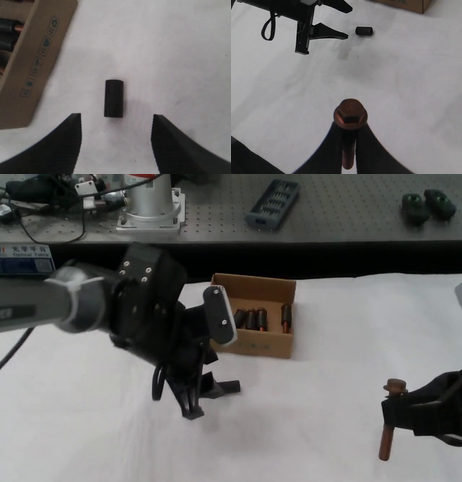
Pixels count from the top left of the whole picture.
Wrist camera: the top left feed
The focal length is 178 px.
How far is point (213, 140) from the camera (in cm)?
14.3
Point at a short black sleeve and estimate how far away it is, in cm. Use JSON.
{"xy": [114, 99], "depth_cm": 15.1}
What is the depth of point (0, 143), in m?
0.177
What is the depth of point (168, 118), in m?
0.152
